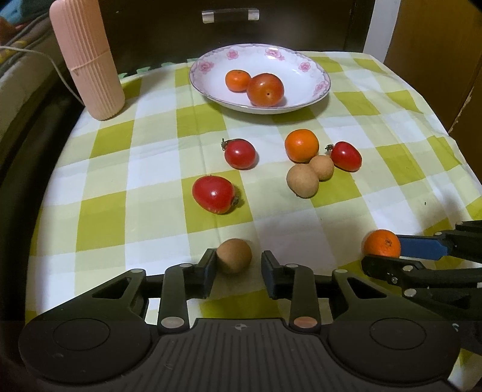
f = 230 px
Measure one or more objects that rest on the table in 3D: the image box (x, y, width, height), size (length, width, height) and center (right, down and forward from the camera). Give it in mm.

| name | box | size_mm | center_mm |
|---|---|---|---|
| brown round fruit | [286, 164, 33, 34] | [27, 24, 22] | [53, -11, 195] |
| brown round fruit | [308, 155, 27, 26] | [23, 20, 21] | [76, -24, 204] |

